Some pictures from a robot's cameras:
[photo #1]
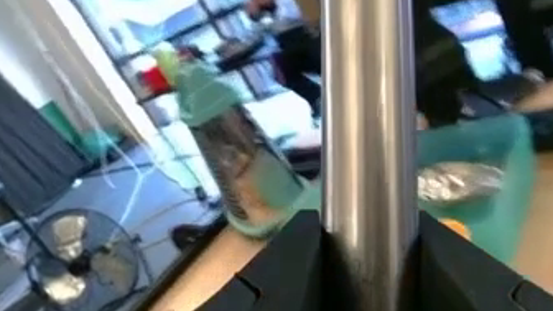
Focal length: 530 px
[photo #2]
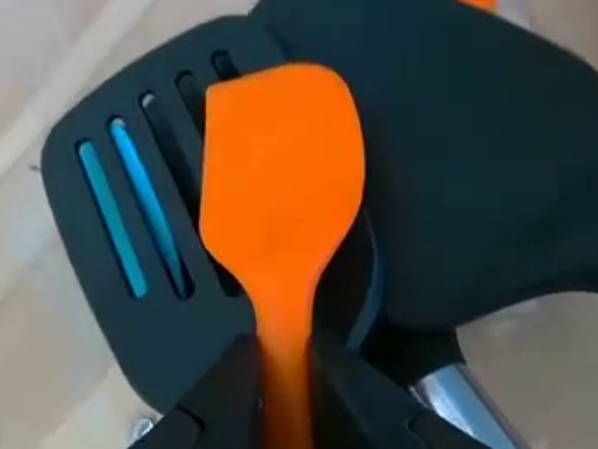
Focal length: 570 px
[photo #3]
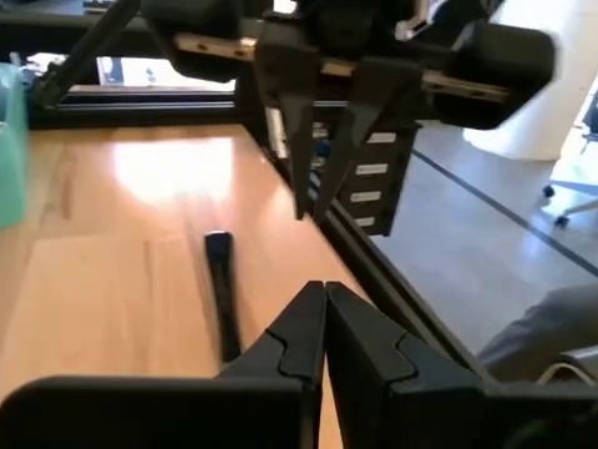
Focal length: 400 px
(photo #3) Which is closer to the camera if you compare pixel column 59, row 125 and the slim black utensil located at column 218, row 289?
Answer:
The slim black utensil located at column 218, row 289.
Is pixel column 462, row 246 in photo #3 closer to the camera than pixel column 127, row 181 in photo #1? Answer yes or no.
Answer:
Yes.
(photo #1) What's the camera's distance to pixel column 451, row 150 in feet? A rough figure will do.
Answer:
~2 ft.
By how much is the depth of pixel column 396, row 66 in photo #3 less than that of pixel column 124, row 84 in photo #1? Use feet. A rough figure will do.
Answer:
15 ft.
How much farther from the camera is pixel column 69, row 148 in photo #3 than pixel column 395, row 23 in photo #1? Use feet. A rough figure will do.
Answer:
1 ft.
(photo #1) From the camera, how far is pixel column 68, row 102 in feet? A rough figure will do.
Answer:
~15 ft.
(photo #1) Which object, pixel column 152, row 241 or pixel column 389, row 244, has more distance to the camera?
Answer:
Pixel column 152, row 241.
